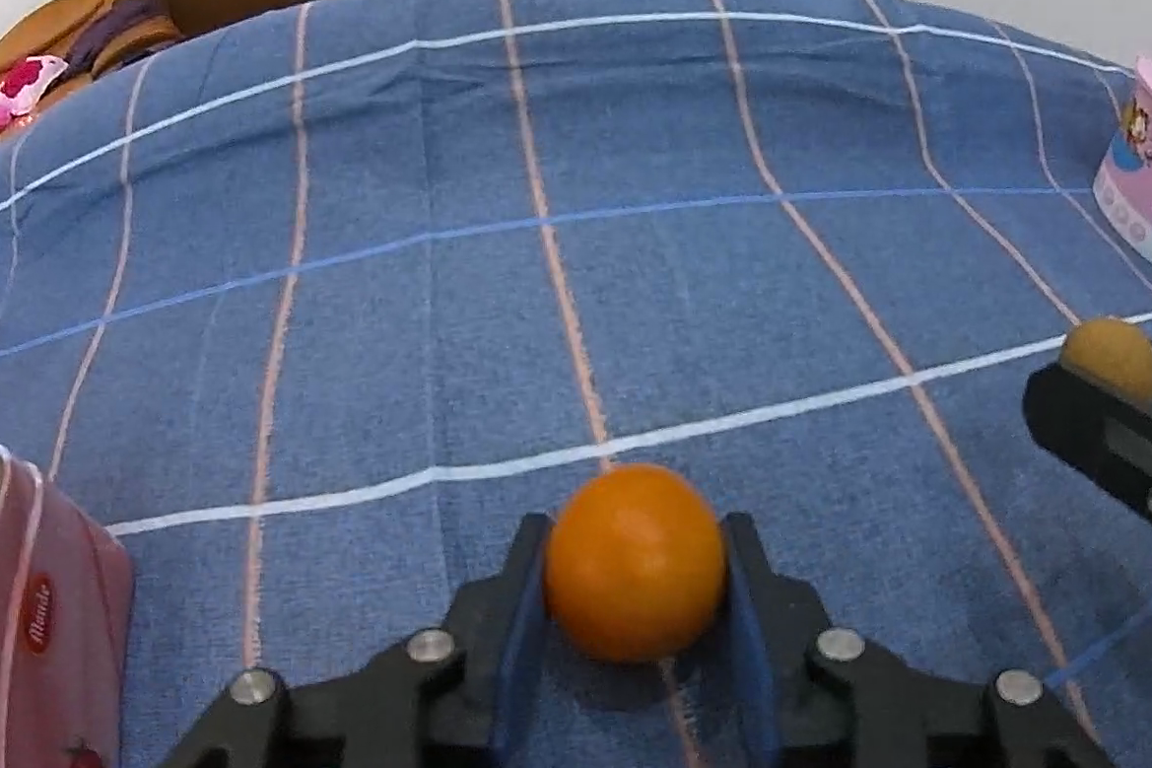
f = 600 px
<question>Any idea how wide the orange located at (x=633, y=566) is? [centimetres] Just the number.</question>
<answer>3.2</answer>
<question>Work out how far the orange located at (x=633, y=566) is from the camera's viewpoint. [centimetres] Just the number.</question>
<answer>9.6</answer>
